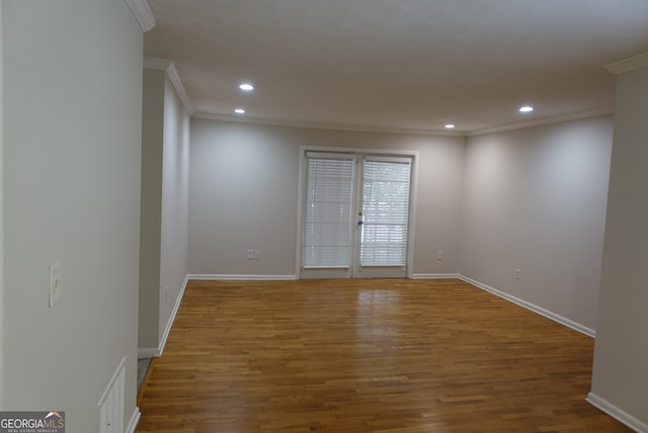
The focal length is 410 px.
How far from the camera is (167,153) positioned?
138 inches

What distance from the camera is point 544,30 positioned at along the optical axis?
2295 millimetres

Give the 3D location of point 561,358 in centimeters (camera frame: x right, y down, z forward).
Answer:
(215, 129, 371)

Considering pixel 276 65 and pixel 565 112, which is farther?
pixel 565 112

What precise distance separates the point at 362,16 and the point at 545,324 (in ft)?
13.4

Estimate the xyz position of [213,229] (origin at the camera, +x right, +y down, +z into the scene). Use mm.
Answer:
(-1623, 185, 6004)

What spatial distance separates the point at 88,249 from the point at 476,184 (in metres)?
5.93

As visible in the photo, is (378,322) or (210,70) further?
(378,322)

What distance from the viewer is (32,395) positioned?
1.09 meters

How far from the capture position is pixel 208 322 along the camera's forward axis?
4289 mm

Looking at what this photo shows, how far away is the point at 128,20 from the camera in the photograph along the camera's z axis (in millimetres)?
2010

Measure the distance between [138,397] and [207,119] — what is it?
4.07 metres

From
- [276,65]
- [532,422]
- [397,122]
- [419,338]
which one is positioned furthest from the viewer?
[397,122]

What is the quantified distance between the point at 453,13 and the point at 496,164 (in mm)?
4243

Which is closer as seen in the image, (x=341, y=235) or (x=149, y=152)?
(x=149, y=152)

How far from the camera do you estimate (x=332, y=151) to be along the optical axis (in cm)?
631

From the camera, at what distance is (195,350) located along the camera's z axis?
11.6ft

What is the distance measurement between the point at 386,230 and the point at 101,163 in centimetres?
536

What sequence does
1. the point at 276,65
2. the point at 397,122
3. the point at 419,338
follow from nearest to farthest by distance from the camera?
the point at 276,65, the point at 419,338, the point at 397,122

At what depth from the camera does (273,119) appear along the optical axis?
5.98 meters

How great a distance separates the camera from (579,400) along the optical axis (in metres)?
2.97

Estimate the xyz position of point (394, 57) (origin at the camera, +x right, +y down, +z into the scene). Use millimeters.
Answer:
(493, -1116, 2871)

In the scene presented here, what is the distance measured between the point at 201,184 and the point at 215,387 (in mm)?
3566
